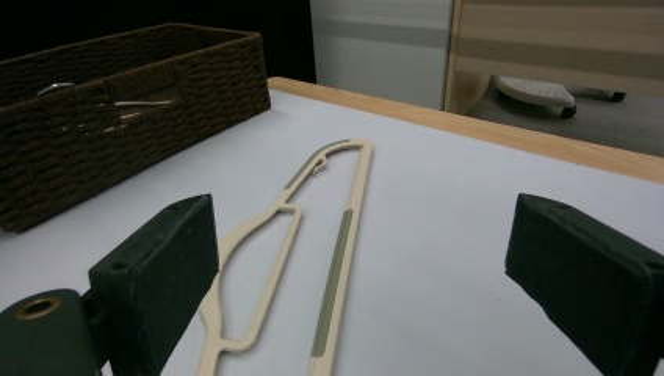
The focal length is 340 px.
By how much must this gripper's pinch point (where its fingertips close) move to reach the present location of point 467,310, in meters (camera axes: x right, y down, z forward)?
(0.090, 0.083, 0.133)

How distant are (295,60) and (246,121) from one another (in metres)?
1.196

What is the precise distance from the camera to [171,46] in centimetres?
65.1

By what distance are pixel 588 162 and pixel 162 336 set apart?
48.1 cm

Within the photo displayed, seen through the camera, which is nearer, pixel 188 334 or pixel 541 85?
pixel 188 334

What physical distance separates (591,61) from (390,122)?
1.098 meters

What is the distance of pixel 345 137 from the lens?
468 millimetres

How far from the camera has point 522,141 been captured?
1.484 feet

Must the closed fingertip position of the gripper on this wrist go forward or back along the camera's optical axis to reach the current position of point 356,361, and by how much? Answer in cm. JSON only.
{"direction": "forward", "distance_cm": 11.2}

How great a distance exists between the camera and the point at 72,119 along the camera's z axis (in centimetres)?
36.6

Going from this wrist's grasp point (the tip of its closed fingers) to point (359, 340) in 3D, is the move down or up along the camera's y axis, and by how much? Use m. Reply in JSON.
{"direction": "down", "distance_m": 0.100}

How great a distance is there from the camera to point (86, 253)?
1.088ft

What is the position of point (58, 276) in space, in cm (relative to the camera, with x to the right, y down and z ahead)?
(-25.0, 8.2, 31.0)

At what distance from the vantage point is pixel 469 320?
23.9cm

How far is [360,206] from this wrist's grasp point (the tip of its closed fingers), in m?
0.236

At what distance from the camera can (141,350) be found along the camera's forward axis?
64mm

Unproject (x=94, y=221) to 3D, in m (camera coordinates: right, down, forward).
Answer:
(-0.260, 0.037, 0.371)

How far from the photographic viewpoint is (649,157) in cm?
40.0

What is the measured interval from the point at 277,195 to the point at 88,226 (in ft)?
0.679

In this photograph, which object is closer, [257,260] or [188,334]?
[188,334]

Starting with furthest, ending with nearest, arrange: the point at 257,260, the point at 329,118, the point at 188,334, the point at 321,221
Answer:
the point at 329,118 > the point at 321,221 > the point at 257,260 > the point at 188,334

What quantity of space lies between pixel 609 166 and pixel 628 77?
1.035 meters

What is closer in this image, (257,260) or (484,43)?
(257,260)

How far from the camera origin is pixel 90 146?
386mm

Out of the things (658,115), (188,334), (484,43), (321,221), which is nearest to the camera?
(188,334)

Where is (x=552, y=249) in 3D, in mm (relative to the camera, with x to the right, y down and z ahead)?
(53, 15, 82)

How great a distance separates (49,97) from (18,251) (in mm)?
160
